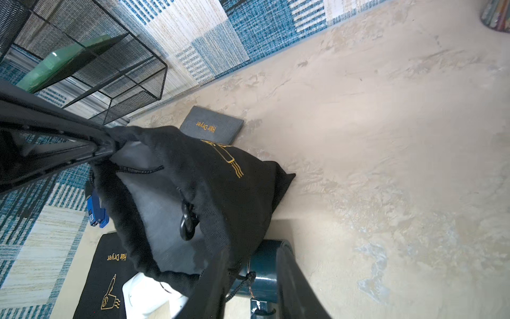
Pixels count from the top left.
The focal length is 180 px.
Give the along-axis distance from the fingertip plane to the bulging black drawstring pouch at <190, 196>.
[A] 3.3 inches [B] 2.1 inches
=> B
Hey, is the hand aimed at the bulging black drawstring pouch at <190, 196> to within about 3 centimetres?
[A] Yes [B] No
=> B
